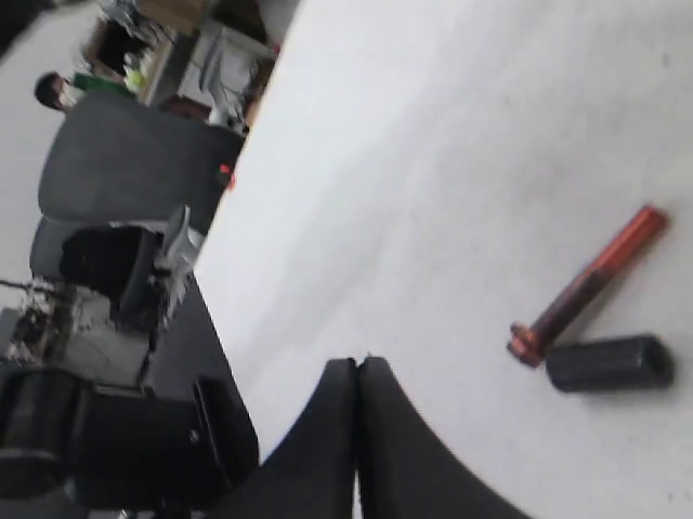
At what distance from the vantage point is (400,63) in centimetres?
37.6

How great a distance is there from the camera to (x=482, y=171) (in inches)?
10.47

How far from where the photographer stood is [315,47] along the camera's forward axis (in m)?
0.54

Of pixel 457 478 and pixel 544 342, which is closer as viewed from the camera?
pixel 457 478

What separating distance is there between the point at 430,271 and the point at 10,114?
9.532ft

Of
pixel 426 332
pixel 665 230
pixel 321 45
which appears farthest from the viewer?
pixel 321 45

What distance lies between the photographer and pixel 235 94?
1775mm

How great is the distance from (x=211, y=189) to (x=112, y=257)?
5.306 ft

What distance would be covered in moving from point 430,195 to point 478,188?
36mm

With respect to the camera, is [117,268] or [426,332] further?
[117,268]

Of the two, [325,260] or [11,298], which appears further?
[11,298]

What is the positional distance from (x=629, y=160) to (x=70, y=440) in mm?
402

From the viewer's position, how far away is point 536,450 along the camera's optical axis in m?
0.19

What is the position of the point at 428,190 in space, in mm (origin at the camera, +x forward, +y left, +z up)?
(298, -42, 25)

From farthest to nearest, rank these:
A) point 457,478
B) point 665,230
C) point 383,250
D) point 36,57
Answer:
point 36,57, point 383,250, point 665,230, point 457,478

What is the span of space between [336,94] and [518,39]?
0.20 m

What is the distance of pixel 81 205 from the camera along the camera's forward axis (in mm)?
1265

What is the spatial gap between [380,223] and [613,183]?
15.1 cm

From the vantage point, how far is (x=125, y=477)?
42.2cm

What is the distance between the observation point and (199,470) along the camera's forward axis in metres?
0.42

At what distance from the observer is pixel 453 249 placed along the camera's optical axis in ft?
0.87

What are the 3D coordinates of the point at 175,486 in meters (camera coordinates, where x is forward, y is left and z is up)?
(0.442, 0.147, -0.208)

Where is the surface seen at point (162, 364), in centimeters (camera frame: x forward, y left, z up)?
(63.2, 22.5, -15.4)
